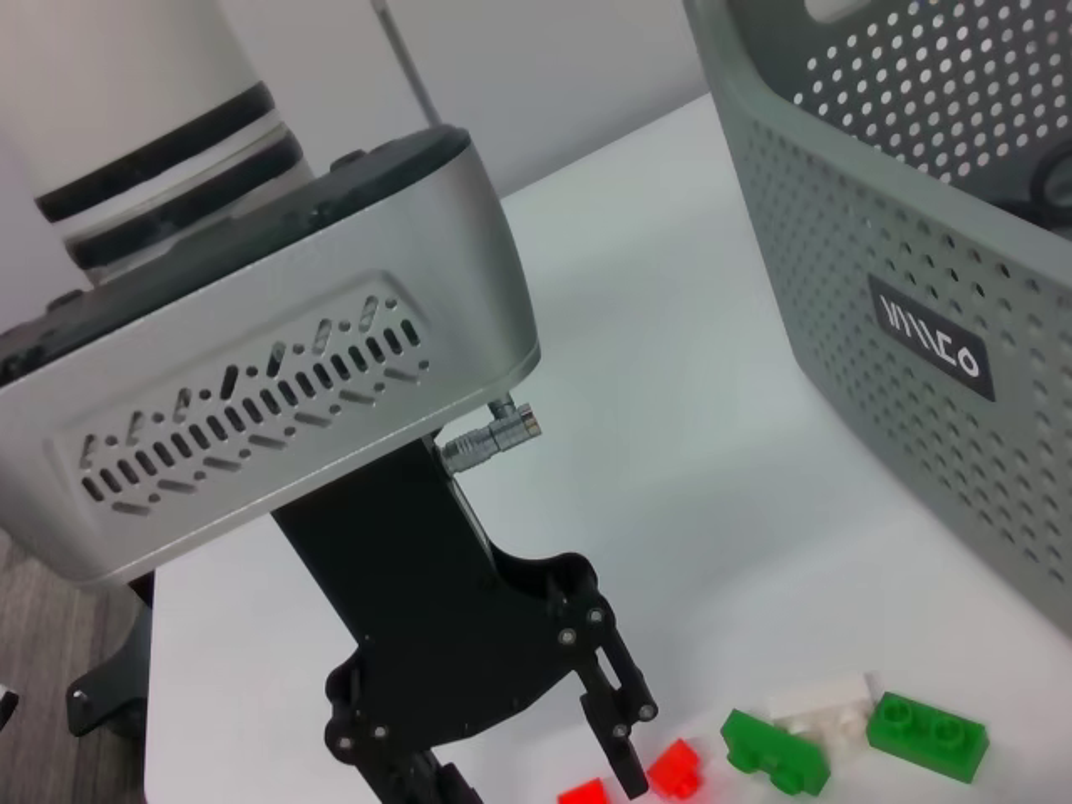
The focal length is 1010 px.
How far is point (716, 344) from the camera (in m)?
0.501
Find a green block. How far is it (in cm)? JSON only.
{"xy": [932, 737], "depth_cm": 30.3}
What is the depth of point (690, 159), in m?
0.660
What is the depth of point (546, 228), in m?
0.665
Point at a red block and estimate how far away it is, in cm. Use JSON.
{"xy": [675, 771], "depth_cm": 32.3}
